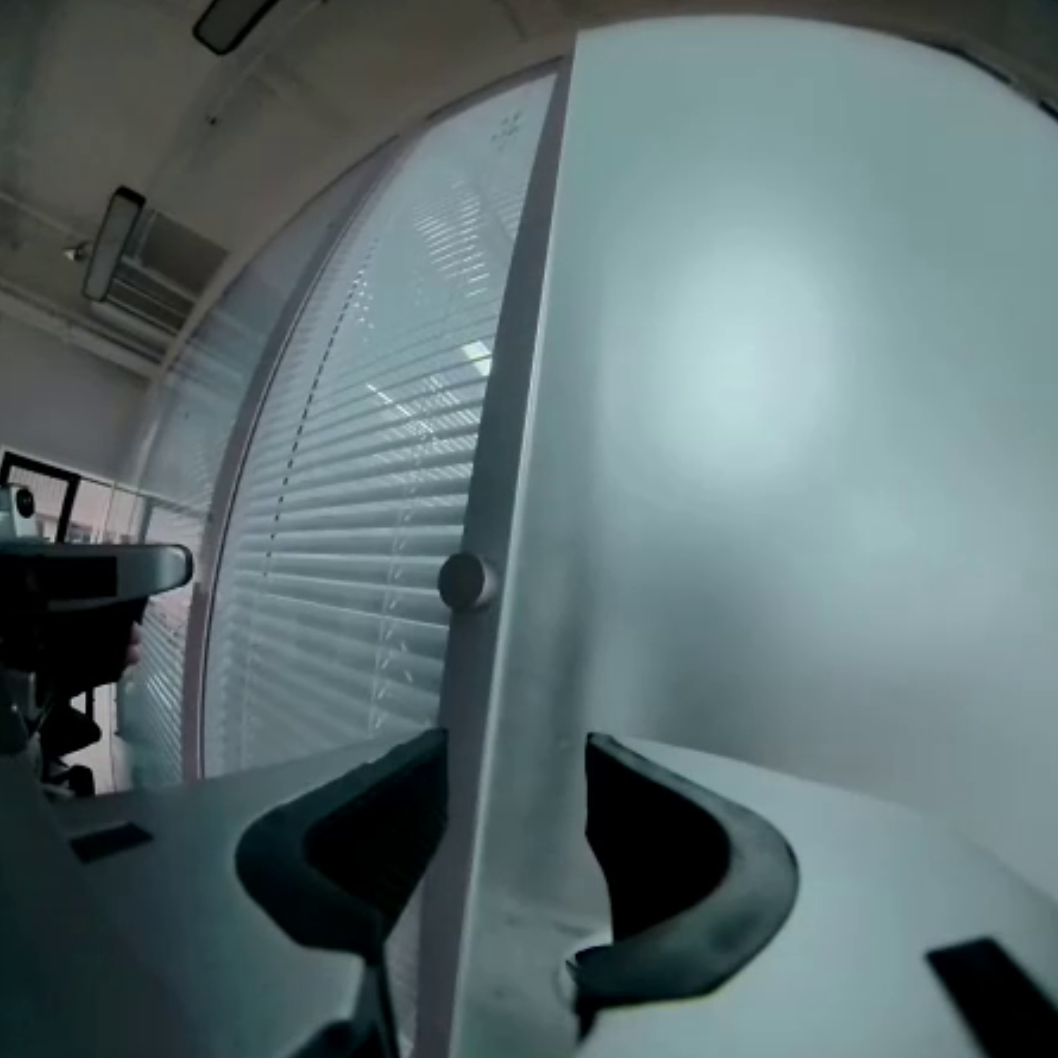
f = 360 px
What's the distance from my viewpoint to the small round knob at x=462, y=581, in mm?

188 millimetres

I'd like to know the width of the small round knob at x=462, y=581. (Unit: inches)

1.3 inches

